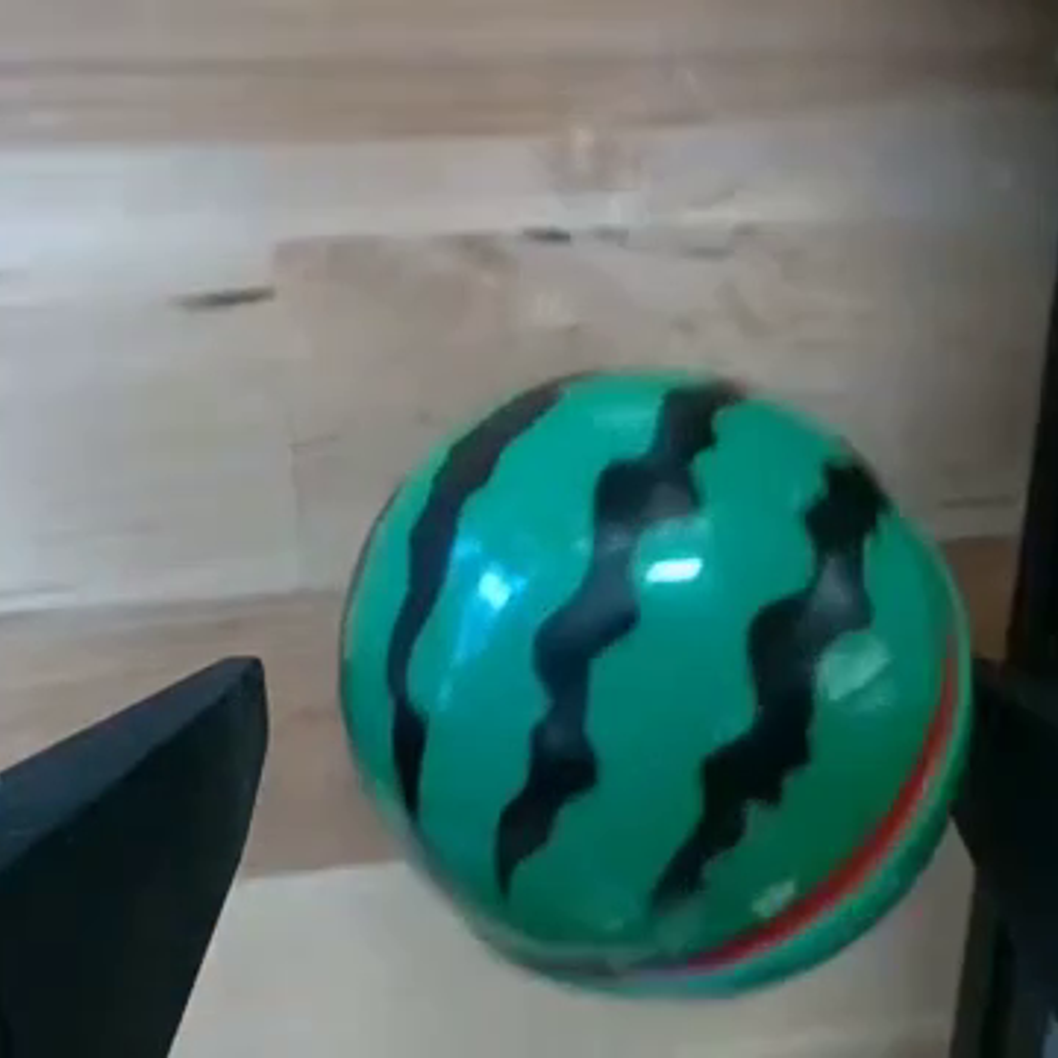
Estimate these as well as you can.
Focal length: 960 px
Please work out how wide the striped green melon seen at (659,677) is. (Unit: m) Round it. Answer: Just about 0.05 m.
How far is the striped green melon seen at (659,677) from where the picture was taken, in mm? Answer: It's about 73 mm away.
